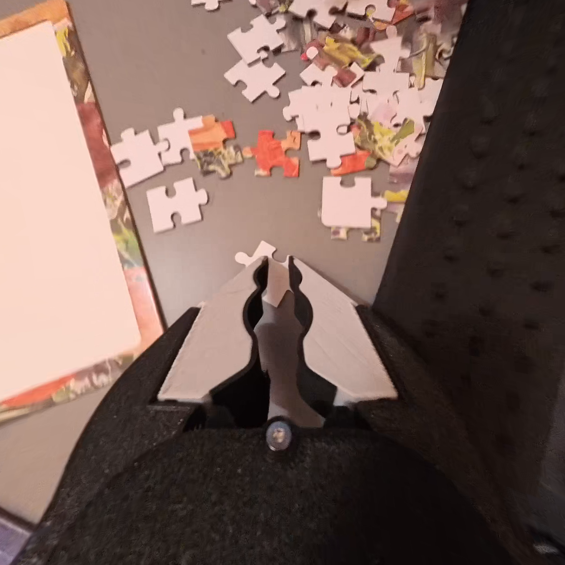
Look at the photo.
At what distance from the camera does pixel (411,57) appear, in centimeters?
Approx. 16.9 centimeters.

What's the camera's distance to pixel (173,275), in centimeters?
Approx. 16.0 centimeters.

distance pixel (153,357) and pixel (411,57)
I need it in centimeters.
Approx. 24.5 centimeters.

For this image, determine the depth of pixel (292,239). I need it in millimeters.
Approx. 159 millimeters.

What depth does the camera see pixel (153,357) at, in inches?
Approx. 2.9 inches.

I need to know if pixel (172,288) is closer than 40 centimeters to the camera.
Yes.

